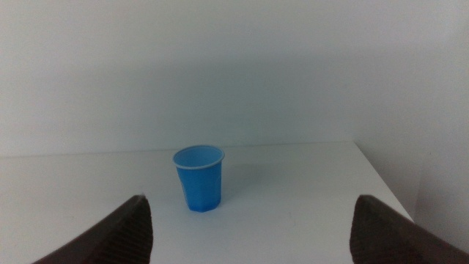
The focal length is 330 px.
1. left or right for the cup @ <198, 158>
left
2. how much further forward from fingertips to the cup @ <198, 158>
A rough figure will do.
roughly 33 centimetres
